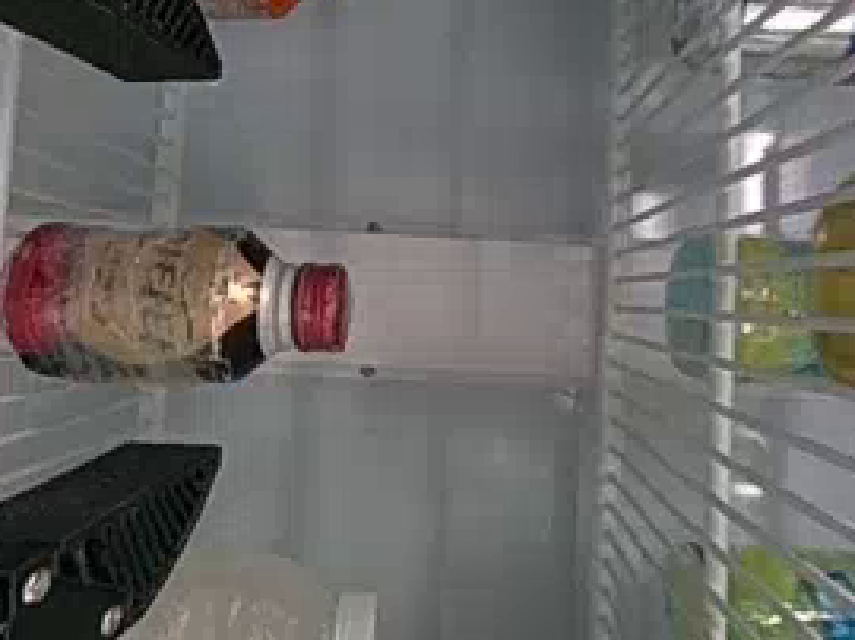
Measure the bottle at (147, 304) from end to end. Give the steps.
Actual size ≈ 13.2 cm
Edge pixels: (4, 300), (349, 312)
Apparent size = sqrt((349 - 4)^2 + (312 - 300)^2) = 345 px
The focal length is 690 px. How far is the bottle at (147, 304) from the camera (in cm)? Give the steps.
Distance = focal length * actual size / apparent size = 690 * 13.2 / 345 = 26.4 cm
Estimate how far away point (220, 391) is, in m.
0.443
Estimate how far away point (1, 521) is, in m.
0.116
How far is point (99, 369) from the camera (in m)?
0.272
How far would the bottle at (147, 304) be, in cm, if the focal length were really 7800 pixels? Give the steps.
Distance = focal length * actual size / apparent size = 7800 * 13.2 / 345 = 298.4 cm
